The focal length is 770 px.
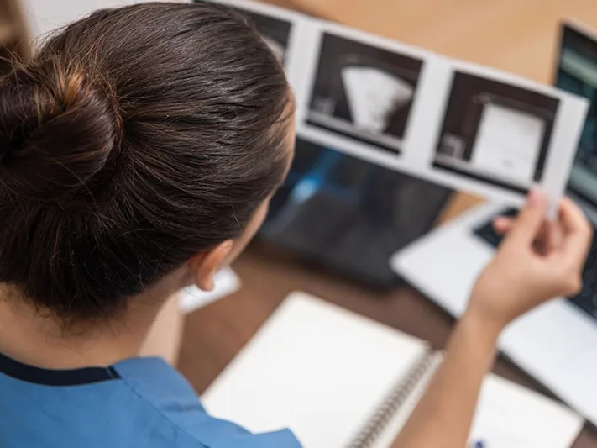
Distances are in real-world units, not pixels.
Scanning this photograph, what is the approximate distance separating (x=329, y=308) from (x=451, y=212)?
219 mm

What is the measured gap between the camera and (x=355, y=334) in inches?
33.6

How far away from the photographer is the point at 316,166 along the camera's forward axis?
39.5 inches

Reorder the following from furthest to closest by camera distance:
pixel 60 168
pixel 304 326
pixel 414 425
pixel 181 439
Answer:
pixel 304 326, pixel 414 425, pixel 181 439, pixel 60 168

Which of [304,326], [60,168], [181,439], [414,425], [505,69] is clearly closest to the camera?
[60,168]

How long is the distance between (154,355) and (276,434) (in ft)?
0.58

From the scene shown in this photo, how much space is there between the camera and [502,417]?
2.54ft

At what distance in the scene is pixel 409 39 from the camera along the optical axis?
1320mm

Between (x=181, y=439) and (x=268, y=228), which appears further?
(x=268, y=228)

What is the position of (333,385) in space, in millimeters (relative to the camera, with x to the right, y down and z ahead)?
(37, 171, 812)

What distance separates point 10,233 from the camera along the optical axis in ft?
1.85

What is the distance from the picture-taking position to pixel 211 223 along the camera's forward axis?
1.91 ft

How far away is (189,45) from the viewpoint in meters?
0.57

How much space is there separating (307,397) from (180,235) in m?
0.31

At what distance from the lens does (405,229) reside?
37.0 inches

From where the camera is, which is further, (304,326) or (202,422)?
(304,326)

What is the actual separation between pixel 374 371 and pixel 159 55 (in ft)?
1.39

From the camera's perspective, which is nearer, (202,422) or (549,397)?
(202,422)

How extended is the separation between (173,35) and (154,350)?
13.6 inches

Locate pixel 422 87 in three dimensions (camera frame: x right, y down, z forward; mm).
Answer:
(135, -148, 833)

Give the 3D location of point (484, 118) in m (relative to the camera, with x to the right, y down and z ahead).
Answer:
(0.20, -0.11, 0.81)

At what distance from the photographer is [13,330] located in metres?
0.63

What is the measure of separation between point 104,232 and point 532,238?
18.4 inches
